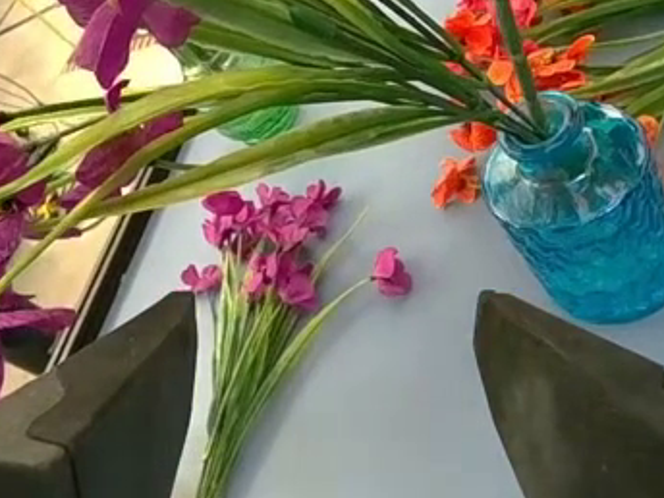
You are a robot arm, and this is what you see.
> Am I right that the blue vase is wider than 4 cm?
yes
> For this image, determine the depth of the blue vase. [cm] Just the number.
22.7
